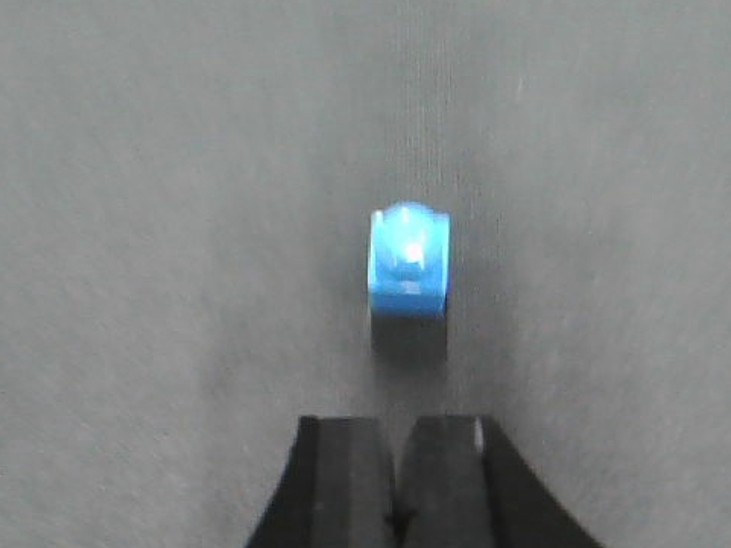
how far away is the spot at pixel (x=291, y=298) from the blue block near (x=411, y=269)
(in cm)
approximately 7.2 centimeters
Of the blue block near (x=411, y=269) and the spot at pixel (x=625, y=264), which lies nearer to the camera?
the blue block near (x=411, y=269)
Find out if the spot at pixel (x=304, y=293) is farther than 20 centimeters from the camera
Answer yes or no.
yes
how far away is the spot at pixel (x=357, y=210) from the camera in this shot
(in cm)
approximately 34.1 centimeters
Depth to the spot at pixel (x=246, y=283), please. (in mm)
approximately 334 millimeters
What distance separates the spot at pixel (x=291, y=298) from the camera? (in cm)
approximately 33.0 centimeters
